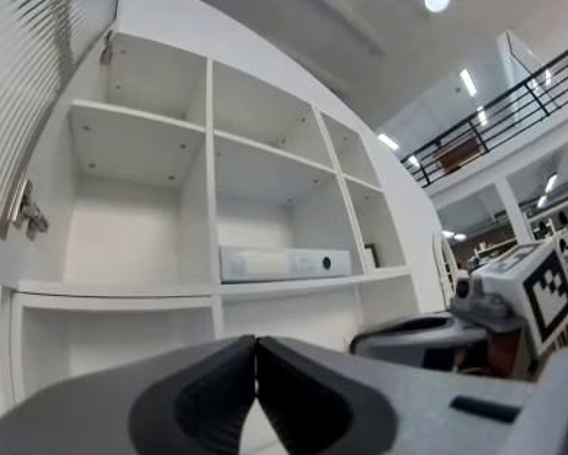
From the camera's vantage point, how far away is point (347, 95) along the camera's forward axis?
5632 mm

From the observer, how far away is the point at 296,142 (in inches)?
32.37

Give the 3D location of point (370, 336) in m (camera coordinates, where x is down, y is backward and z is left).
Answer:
(0.091, -0.171, -0.074)

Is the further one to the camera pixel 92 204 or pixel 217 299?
pixel 92 204

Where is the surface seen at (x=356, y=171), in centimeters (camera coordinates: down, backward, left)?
(-24.2, -92.6, -31.4)

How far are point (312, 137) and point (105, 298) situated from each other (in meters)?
0.752

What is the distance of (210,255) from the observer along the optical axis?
1.051ft

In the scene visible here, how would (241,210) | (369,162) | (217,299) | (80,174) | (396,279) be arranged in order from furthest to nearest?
(369,162) > (396,279) > (241,210) > (80,174) > (217,299)

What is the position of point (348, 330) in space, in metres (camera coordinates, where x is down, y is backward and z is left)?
(0.394, -0.795, -0.254)

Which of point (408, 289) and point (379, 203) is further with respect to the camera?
point (379, 203)

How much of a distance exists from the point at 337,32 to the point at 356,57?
85.0cm

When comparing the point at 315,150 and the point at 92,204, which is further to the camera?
the point at 315,150

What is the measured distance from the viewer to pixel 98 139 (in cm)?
33.8

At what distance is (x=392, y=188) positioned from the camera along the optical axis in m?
1.641

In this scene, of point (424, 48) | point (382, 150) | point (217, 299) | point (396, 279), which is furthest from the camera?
point (424, 48)

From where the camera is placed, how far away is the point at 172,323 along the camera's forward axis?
0.447m

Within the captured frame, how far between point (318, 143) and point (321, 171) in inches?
6.19

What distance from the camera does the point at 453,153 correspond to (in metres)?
4.015

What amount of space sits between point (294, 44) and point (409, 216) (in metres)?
4.640

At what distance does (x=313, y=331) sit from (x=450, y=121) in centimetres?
745.7

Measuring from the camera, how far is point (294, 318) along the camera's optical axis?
0.664 metres

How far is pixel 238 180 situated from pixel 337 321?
606 millimetres

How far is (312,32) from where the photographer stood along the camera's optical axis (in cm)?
383.5
